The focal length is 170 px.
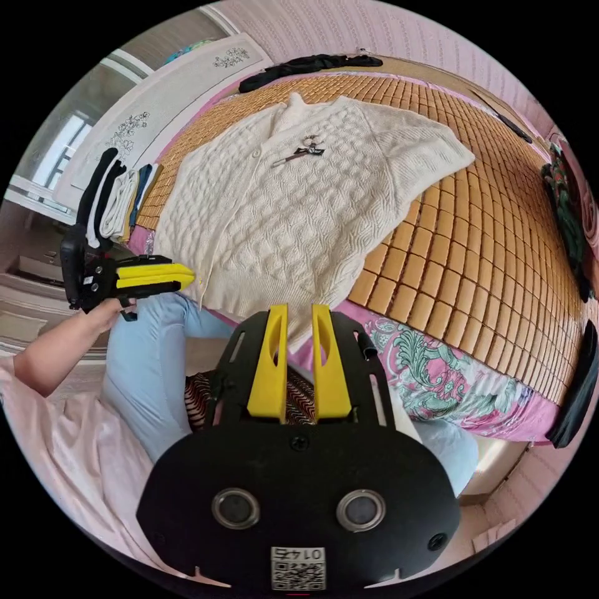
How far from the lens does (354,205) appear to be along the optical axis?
0.673 ft

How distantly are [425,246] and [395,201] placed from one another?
6.9 centimetres

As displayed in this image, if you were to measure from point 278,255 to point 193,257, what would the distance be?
18.9 centimetres

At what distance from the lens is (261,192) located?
10.16 inches

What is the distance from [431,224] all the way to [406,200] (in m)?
0.05

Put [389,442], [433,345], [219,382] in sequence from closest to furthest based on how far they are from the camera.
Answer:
[389,442]
[219,382]
[433,345]

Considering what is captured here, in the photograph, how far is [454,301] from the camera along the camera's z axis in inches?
6.37

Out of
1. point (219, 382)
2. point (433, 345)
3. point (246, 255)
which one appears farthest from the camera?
point (246, 255)

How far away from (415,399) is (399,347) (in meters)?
0.08

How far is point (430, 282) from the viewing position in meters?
0.17

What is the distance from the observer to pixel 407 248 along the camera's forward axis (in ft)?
0.62

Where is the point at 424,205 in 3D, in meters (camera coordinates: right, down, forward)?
(0.174, -0.140, 0.183)

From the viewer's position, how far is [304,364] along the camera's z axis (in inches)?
8.51

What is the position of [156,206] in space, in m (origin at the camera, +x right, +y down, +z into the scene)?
(-0.496, -0.347, 0.426)

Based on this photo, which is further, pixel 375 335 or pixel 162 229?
pixel 162 229

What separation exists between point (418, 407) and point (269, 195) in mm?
384

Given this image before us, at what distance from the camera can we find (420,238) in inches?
7.21

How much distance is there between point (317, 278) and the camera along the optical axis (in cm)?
21.0

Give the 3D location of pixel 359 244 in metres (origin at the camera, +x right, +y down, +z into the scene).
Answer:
(0.072, -0.075, 0.196)

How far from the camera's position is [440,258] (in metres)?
0.17

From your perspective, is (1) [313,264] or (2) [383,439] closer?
(2) [383,439]
